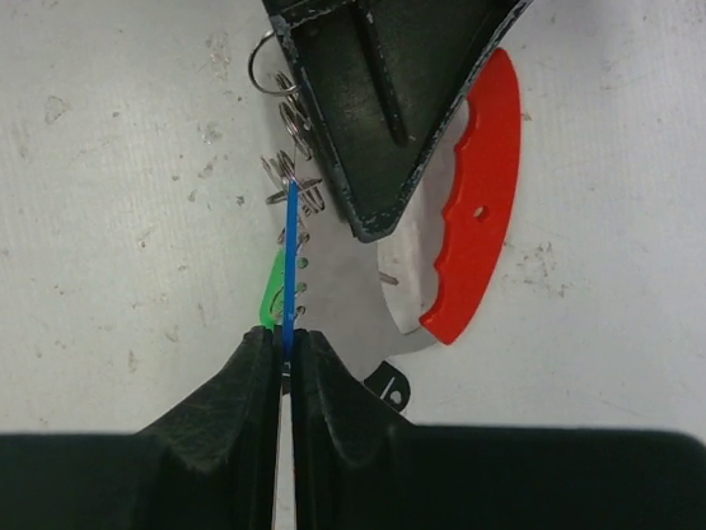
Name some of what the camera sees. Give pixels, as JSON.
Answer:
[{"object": "green-headed key", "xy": [271, 293]}, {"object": "blue-headed key", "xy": [289, 254]}, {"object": "keyring", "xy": [293, 124]}]

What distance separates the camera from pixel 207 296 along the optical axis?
0.252m

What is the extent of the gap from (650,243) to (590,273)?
0.030 meters

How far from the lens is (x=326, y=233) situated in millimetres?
253

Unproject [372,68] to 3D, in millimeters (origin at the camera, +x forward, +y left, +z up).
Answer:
(160, -5, 56)

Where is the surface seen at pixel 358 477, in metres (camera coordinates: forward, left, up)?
(0.045, 0.000, -0.017)

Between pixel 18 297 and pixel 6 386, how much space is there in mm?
45

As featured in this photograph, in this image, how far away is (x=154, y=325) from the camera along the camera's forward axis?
9.93 inches

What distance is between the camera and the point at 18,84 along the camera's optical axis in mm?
238

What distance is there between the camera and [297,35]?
0.486ft

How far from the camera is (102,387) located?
25.3 centimetres

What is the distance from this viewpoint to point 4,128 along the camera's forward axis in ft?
0.784

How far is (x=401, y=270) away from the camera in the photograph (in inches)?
10.14

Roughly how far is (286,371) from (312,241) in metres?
0.126

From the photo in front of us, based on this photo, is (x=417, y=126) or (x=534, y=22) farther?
(x=534, y=22)

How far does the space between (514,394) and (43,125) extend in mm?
251

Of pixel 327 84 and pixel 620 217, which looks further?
pixel 620 217
